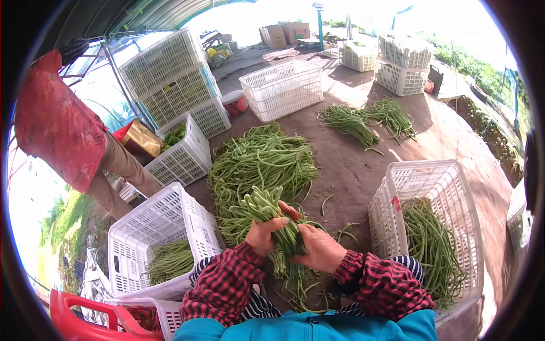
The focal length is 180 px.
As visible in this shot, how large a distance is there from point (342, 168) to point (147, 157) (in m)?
1.400

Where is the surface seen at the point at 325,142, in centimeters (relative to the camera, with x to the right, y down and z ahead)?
(34.3, -19.1, 108.2)

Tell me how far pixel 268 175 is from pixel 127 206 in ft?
2.877

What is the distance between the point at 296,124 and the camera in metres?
1.247

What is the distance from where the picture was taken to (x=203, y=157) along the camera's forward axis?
1.086 metres

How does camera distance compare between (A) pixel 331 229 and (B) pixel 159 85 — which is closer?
(A) pixel 331 229

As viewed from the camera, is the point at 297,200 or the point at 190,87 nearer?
the point at 297,200

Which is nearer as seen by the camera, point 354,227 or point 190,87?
point 354,227

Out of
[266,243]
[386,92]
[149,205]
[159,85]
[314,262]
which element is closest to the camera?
[314,262]

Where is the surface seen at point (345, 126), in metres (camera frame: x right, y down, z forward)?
(0.491, -0.307, 1.080)

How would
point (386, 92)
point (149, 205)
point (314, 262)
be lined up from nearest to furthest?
point (314, 262) < point (149, 205) < point (386, 92)

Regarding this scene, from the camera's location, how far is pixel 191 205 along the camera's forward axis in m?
0.705

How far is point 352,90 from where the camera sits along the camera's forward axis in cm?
140.4

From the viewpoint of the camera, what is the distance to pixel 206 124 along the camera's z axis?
1.237 metres

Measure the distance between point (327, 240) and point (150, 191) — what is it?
1015 mm

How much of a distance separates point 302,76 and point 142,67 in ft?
3.946

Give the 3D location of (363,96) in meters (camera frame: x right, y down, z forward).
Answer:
(0.813, -0.676, 1.306)

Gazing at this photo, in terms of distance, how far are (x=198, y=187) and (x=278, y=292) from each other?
85.7 cm

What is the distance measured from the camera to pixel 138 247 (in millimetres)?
772

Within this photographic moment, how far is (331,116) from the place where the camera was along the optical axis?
117.1 centimetres

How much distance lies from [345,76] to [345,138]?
1.064 metres

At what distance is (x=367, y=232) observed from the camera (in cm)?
67.5

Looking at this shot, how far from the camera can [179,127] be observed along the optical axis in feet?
3.549
